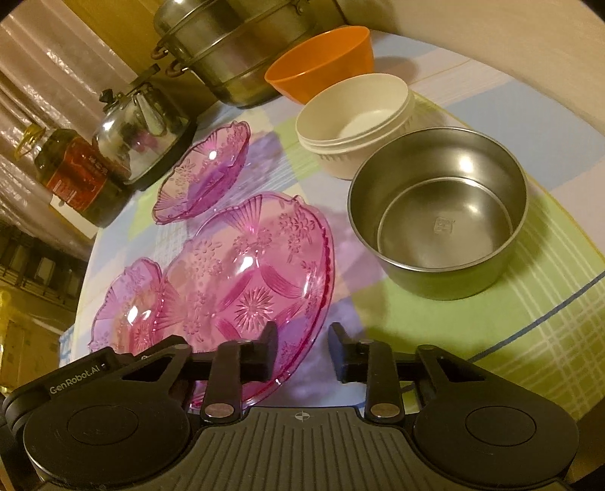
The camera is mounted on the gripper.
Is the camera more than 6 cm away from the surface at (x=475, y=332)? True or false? True
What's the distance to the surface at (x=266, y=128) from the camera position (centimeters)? The depth is 40.0 cm.
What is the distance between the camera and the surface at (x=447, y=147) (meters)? 0.174 m, roughly.
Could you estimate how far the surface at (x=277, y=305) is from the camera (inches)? I'd say 8.1 in.
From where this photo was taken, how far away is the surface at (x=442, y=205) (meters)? The surface at (x=442, y=205) sits about 0.193 m away.
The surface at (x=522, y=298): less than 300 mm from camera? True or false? True
